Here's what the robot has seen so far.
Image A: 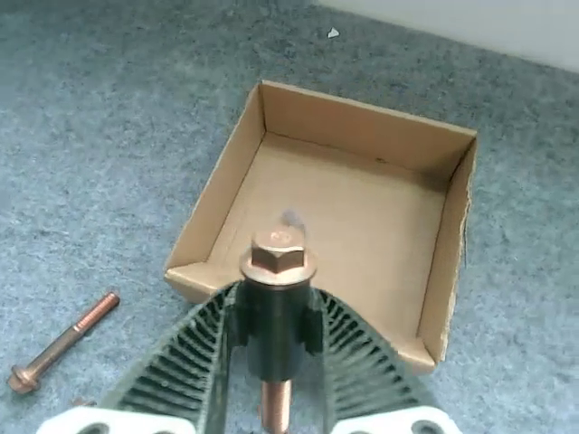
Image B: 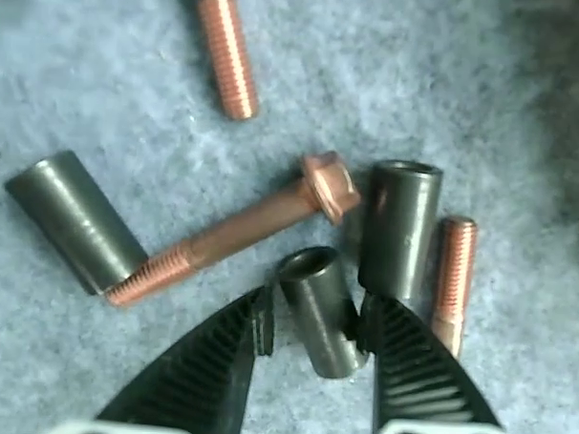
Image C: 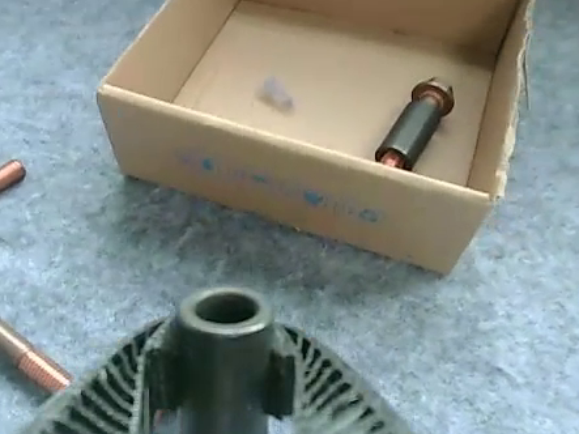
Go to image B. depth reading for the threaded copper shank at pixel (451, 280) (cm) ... 12.1
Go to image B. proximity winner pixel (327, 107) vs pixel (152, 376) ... pixel (152, 376)
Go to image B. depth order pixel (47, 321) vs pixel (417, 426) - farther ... pixel (47, 321)
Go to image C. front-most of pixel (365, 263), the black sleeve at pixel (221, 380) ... black sleeve at pixel (221, 380)
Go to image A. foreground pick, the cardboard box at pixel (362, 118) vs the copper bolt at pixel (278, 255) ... copper bolt
